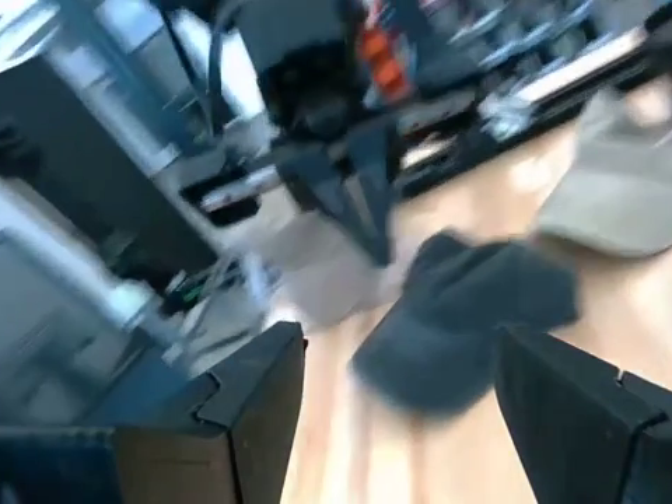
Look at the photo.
Operator: Guess how far pixel (18, 273) is from the lens. Tell me briefly.
Robot: Estimated at 145.2 cm.
Operator: Determine the distance from pixel (18, 273) to pixel (520, 146). Tell me briefly.
Robot: I get 152.1 cm.
Operator: Let me check the distance from pixel (353, 44) to pixel (573, 294). Tell me briefly.
Robot: roughly 25.3 cm
Operator: Compared with pixel (353, 44), is pixel (230, 319) farther from the camera?
Robot: yes
Operator: Hey, which is nearer the camera, pixel (573, 294) or pixel (536, 346)? Tell me briefly.
Robot: Pixel (536, 346), I think.
Operator: I'd like the distance from the camera to pixel (520, 146). Tell me briefly.
Robot: Roughly 61.8 cm from the viewpoint.
Operator: How far back from the lens is pixel (191, 130)? Tell me briefly.
Robot: The depth is 65.7 cm.
